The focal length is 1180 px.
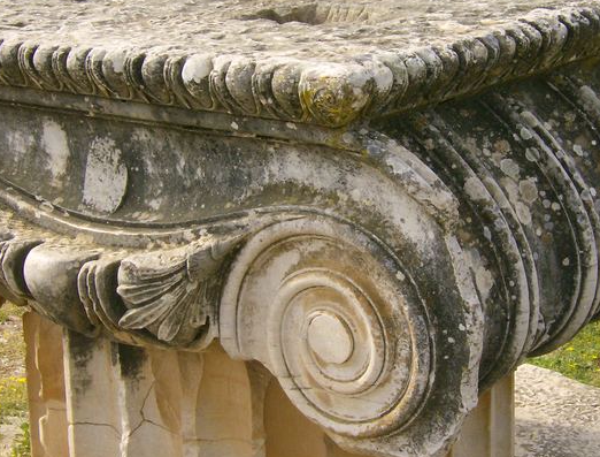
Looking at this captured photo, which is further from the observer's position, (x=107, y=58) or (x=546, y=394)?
(x=546, y=394)

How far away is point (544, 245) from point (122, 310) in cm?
108

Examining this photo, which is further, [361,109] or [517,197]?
[517,197]

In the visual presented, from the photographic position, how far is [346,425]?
112 inches

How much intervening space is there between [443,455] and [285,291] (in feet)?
1.74

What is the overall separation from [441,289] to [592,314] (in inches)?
32.5

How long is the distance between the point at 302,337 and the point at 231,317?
23cm

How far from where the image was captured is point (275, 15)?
3.60m

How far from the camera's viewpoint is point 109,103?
3.02m

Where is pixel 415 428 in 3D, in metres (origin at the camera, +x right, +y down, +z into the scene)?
(0.27, 0.46, 2.73)

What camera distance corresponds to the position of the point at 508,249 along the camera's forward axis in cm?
272

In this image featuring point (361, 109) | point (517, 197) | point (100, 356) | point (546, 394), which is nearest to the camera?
point (361, 109)

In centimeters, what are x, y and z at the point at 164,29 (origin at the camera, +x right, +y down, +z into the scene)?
(-37, -55, 322)

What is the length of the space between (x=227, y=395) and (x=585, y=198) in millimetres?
1111

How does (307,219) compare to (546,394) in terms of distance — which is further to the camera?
(546,394)

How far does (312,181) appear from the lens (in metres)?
2.72

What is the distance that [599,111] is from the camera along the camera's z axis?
3.29 meters

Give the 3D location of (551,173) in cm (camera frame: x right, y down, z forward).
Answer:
(64, -14, 302)

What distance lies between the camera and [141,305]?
115 inches

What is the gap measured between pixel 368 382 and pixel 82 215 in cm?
96

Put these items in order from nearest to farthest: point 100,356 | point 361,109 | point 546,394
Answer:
point 361,109
point 100,356
point 546,394

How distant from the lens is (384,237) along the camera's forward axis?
2596 millimetres

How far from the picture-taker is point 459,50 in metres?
2.69
